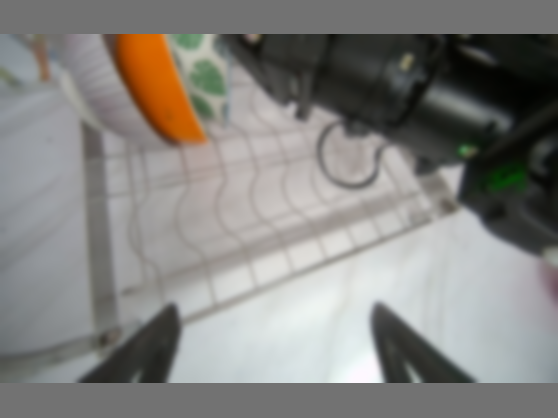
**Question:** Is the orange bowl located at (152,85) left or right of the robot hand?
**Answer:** Left.

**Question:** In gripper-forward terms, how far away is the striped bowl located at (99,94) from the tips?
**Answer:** Close to 10.3 centimetres.

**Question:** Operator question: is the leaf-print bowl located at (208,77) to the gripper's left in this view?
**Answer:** yes

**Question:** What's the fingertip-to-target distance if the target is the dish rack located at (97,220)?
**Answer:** Something like 16.3 centimetres.

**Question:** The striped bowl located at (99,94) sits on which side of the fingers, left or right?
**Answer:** Should be left.

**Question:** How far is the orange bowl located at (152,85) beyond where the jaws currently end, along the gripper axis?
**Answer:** Roughly 11.4 centimetres.

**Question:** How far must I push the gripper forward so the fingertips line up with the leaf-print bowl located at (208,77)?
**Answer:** Estimated 11.9 centimetres.

